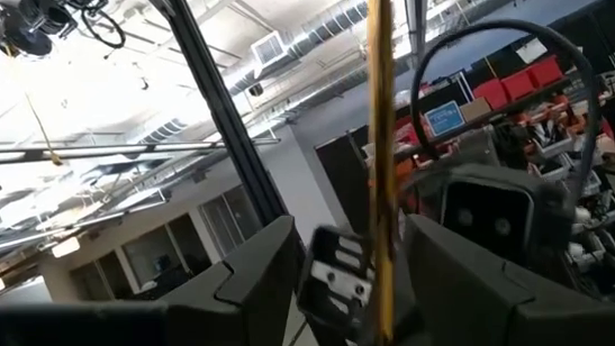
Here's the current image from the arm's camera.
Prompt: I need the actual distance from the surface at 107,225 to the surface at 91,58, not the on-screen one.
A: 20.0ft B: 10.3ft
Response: B: 10.3ft

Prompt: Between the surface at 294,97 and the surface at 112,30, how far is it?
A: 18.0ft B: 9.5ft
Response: B: 9.5ft

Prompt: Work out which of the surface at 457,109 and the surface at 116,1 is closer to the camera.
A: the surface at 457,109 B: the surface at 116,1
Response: A: the surface at 457,109

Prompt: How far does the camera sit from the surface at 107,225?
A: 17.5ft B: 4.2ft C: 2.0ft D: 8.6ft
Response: A: 17.5ft

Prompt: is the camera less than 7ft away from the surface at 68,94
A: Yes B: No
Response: B: No

